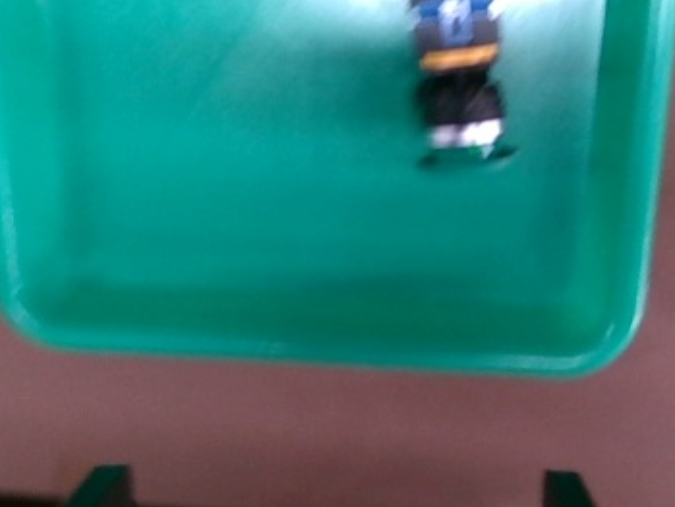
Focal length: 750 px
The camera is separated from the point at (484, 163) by 286 millimeters.
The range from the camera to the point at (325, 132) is 291 millimeters.
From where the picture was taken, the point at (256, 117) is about 292 millimeters away.
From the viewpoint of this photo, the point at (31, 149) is 297 millimeters away.
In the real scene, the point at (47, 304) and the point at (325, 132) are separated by 131 millimeters, point to point.
